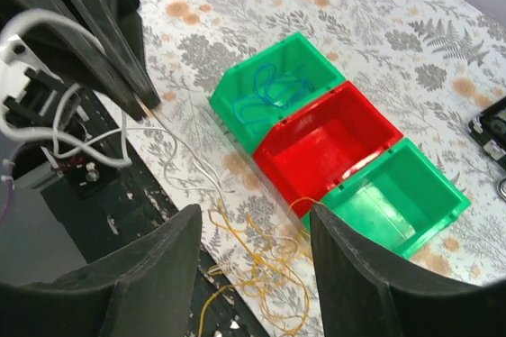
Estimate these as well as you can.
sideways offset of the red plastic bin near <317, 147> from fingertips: Right: 9.4 cm.
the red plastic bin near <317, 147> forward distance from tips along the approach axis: 30.9 cm.
